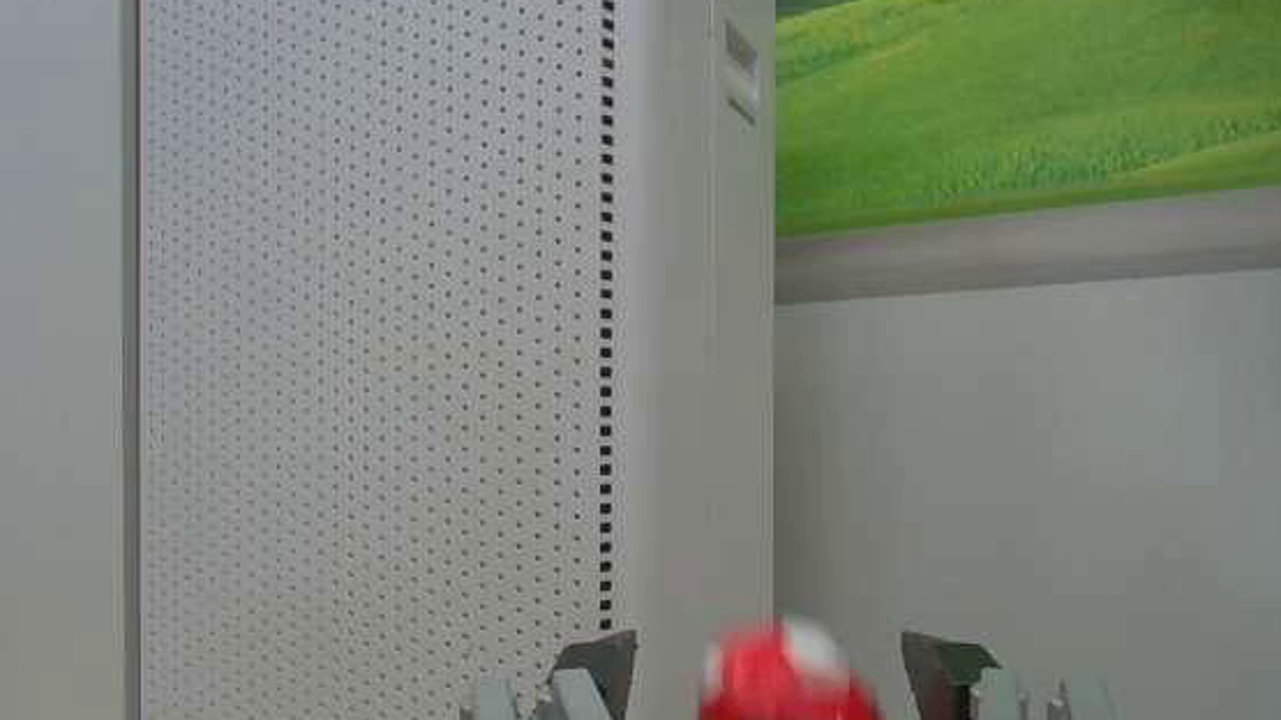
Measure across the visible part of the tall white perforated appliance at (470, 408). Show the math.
True size: about 58.6 cm
Endpoints: (141, 408), (767, 408)
Size in the image = 767 - 141 = 626 px
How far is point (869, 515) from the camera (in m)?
1.093
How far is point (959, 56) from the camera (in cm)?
104.0
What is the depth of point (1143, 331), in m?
0.964
